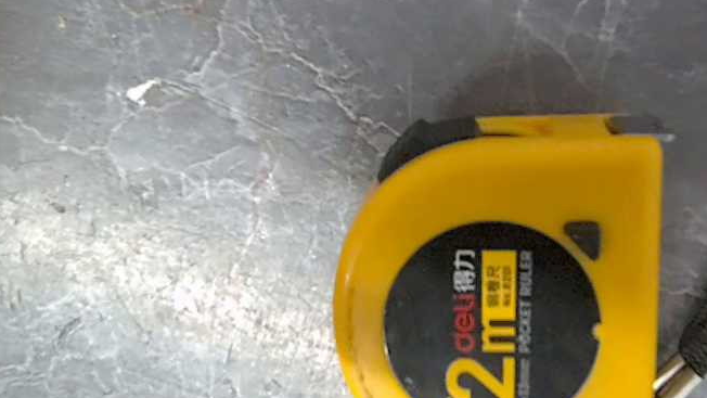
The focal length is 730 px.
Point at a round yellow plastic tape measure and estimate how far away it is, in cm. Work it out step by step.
Pixel: (493, 308)
Opposite edges: (335, 294), (656, 301)
Apparent size = √((656 − 335)² + (301 − 294)²) = 321 px
Real size ≈ 5.2 cm
Distance = focal length × real size / apparent size = 730 × 5.2 / 321 = 11.8 cm
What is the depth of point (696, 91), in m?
0.14
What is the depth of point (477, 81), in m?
0.14
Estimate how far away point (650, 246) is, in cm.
11.6
